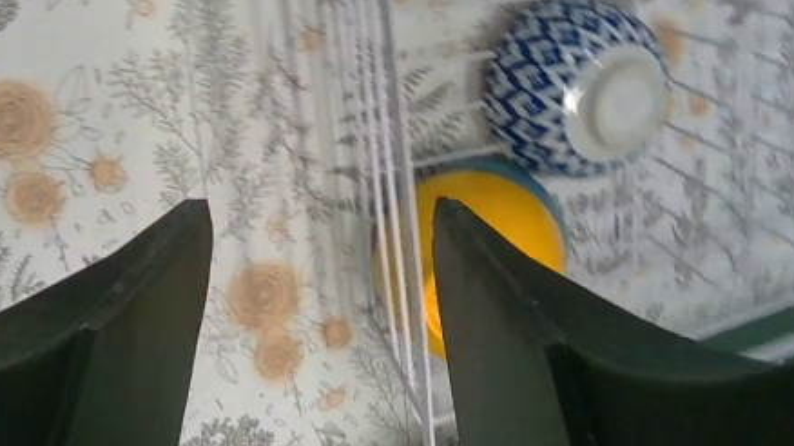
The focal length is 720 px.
Question: Which way is the blue-patterned bowl at (577, 75) from the fingertips, left or right, and how far in metres?
Answer: right by 0.136

Question: Is the yellow bowl at (501, 194) rightward of where the gripper currently is? Answer yes or no.
Answer: Yes

